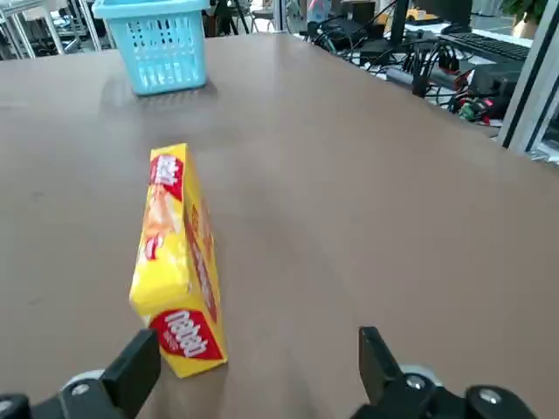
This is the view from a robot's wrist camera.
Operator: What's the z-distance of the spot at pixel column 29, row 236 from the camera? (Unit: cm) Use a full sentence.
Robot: Seen from the camera, the spot at pixel column 29, row 236 lies at a depth of 38.3 cm.
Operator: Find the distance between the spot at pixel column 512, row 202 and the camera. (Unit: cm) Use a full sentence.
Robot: From the lens, the spot at pixel column 512, row 202 is about 39.5 cm away.
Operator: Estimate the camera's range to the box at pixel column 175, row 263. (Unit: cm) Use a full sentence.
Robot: The scene depth at the box at pixel column 175, row 263 is 20.6 cm.
